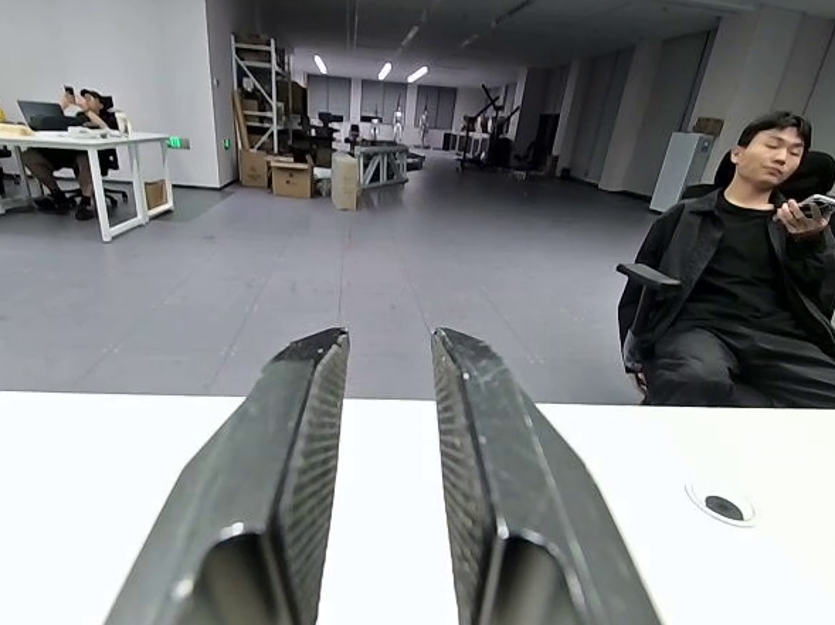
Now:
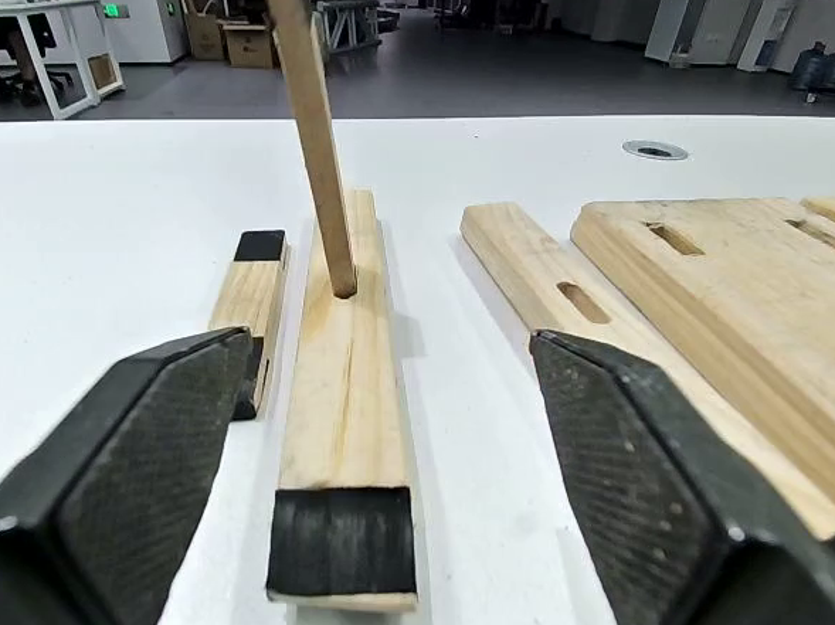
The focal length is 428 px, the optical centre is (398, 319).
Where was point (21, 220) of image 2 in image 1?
out of view
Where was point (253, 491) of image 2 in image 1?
out of view
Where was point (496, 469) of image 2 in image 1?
out of view
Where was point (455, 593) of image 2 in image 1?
out of view
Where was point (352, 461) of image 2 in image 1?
out of view
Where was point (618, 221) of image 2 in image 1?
out of view
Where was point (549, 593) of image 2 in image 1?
out of view
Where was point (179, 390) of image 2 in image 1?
on the gripper
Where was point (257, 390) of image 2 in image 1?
out of view
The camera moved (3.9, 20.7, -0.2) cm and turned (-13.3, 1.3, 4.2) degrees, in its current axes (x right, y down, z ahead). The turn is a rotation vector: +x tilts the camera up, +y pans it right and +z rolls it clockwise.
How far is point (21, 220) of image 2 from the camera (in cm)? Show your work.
Same point in image 1: out of view, so can't triangulate
Depth ≈ 27.7 cm
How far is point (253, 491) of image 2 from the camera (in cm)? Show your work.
Same point in image 1: out of view, so can't triangulate
Depth ≈ 13.8 cm
